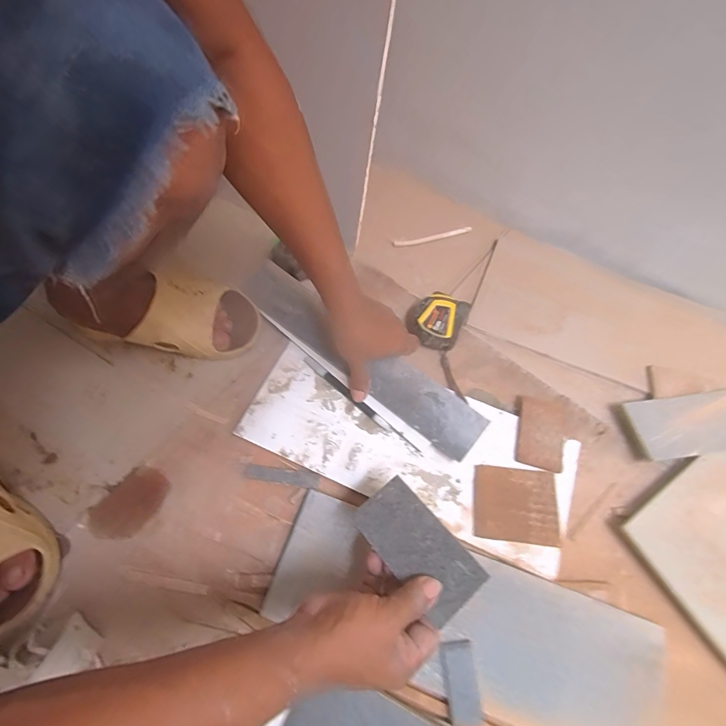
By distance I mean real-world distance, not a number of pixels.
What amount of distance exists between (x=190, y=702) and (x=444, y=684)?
0.252m

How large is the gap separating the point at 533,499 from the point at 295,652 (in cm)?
30.7

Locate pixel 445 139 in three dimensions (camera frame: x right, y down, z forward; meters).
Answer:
(0.131, -0.352, 0.614)

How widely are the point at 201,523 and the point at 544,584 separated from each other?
1.259 ft

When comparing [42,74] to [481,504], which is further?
[481,504]

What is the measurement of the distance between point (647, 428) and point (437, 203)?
1.559 ft

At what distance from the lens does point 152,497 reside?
1.480ft

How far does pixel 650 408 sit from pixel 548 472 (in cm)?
17.2

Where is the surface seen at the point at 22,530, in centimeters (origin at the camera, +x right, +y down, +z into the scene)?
(-34.7, 17.0, 39.6)

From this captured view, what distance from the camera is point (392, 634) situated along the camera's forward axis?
291 mm

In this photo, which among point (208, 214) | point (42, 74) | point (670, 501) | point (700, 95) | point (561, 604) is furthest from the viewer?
point (208, 214)

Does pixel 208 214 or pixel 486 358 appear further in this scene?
pixel 208 214

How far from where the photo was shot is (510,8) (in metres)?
0.392

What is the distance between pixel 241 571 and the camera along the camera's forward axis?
41.9 cm

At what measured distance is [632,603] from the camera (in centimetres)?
41.5

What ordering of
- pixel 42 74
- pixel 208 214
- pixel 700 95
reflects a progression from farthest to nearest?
1. pixel 208 214
2. pixel 700 95
3. pixel 42 74

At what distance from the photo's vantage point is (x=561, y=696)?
0.378 m

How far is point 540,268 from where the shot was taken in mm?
633

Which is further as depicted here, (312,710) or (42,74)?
(312,710)

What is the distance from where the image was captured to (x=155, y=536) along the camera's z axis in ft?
1.410

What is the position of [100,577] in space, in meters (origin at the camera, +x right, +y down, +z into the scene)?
(-0.274, 0.225, 0.407)

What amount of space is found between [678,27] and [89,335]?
68.9 cm

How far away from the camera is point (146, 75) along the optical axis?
18.7 centimetres
